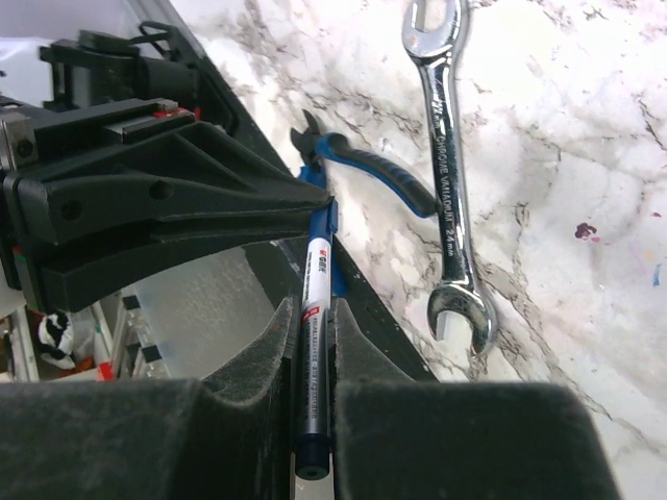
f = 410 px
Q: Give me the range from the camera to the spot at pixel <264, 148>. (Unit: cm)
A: 40.6
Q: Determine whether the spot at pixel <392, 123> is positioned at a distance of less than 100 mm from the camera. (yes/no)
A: No.
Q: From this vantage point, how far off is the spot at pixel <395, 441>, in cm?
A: 3.1
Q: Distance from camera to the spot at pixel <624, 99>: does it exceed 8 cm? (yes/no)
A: Yes.
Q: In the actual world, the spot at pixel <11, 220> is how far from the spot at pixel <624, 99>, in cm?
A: 25.6
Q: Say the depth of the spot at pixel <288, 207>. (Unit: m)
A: 0.193
